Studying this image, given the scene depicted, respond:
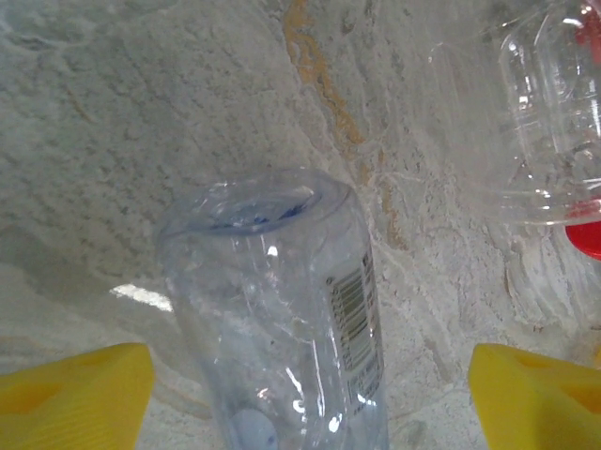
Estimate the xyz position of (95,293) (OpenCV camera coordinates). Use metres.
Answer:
(-0.064, 0.021, 0.111)

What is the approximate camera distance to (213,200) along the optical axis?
115 mm

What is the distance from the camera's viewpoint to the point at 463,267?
0.182 metres

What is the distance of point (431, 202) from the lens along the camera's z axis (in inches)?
6.22

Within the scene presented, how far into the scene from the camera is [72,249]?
0.342 feet

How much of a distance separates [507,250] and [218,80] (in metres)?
0.168

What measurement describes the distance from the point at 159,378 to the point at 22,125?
0.296 ft

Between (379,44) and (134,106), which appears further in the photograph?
(379,44)

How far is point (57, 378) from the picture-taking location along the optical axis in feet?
0.233

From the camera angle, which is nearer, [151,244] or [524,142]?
[151,244]

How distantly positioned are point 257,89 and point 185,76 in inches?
0.84

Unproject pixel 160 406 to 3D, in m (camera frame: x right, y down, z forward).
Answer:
(-0.053, 0.066, 0.133)

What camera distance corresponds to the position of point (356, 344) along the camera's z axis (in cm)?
8.7

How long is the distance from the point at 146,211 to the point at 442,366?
17.4cm

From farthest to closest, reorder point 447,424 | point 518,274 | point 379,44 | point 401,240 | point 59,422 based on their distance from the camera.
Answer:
point 447,424 → point 518,274 → point 401,240 → point 379,44 → point 59,422

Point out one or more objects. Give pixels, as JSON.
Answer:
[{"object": "clear bottle", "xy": [282, 319]}, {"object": "red cap", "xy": [588, 238]}]

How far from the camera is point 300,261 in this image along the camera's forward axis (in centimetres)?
8.0

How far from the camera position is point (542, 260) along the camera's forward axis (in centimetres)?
21.0
